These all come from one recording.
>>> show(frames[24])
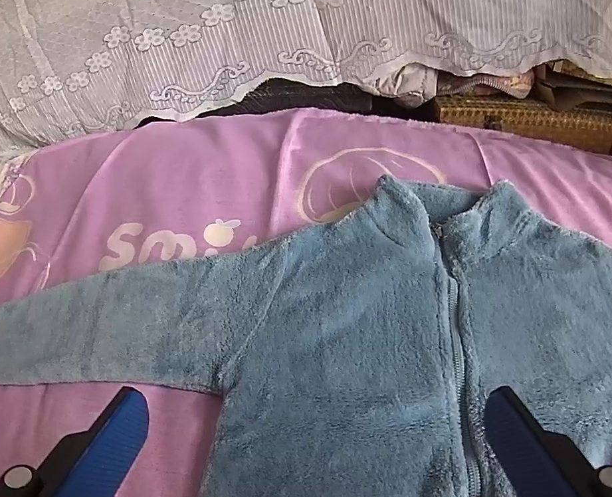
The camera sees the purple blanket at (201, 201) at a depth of 43.9 cm.
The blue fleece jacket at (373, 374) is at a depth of 25.9 cm.
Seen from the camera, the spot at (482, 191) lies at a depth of 38.0 cm.
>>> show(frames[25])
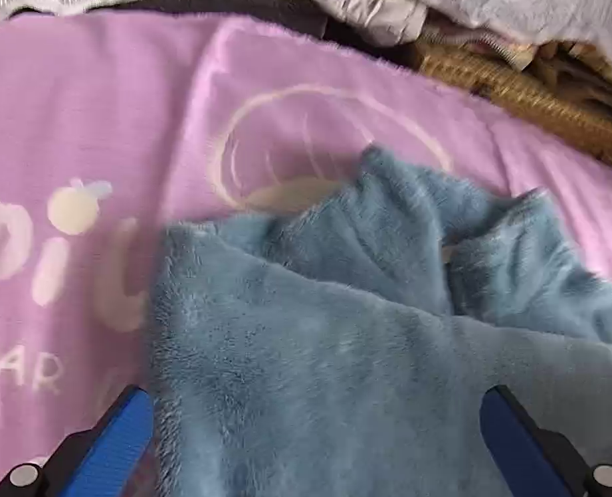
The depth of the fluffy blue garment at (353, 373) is 16.1 cm.
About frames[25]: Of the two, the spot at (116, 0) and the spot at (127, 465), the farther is the spot at (116, 0).
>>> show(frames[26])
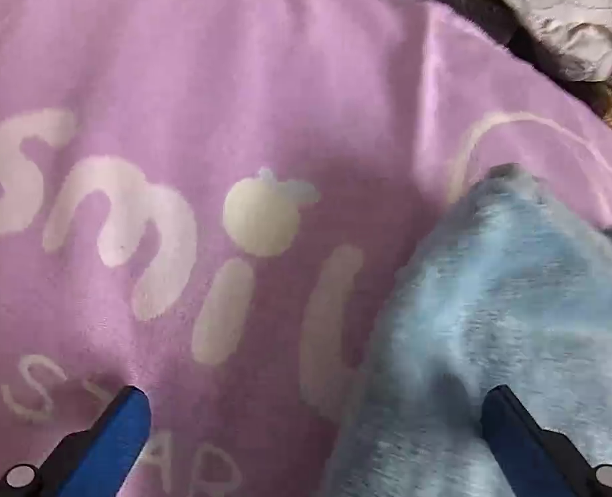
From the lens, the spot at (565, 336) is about 12.2 cm away.
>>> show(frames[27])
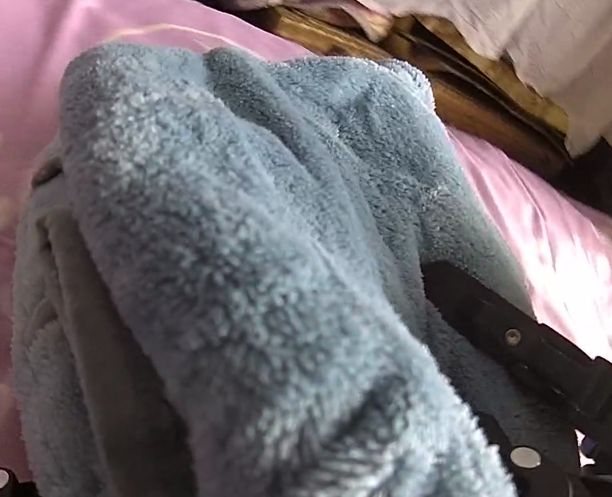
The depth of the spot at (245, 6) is 43.3 cm.
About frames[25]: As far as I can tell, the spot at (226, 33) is 33.0 cm from the camera.
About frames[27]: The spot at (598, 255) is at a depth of 45.9 cm.
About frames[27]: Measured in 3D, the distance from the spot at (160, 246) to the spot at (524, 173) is 50.9 cm.
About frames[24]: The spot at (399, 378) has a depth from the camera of 25.5 cm.
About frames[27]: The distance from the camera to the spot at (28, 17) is 20.2 cm.
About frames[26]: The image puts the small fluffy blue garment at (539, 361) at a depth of 11.6 cm.
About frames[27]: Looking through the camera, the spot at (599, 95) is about 65.7 cm away.
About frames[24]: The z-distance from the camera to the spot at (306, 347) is 28.1 cm.
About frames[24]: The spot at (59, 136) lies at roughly 67.1 cm from the camera.
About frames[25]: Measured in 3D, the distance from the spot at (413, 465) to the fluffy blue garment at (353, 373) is 4.6 cm.
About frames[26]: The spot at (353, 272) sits 15.0 cm from the camera.
